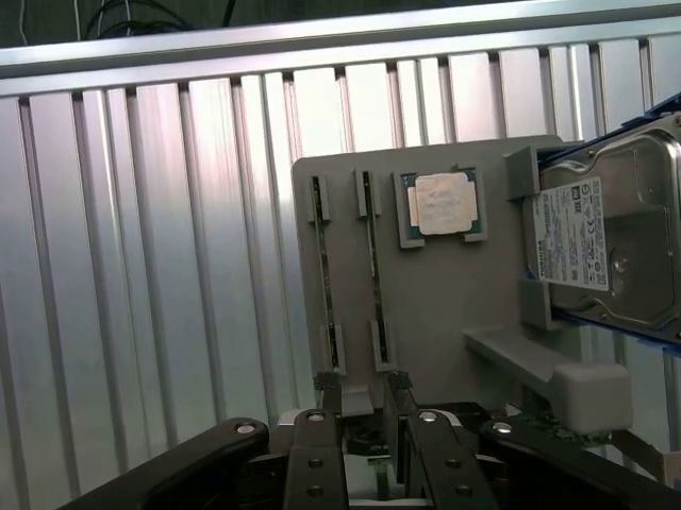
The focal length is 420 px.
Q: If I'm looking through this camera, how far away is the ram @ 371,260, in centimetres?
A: 30.6
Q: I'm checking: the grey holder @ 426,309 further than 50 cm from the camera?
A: No
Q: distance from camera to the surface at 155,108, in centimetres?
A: 31.7
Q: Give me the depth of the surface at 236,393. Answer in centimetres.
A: 32.2
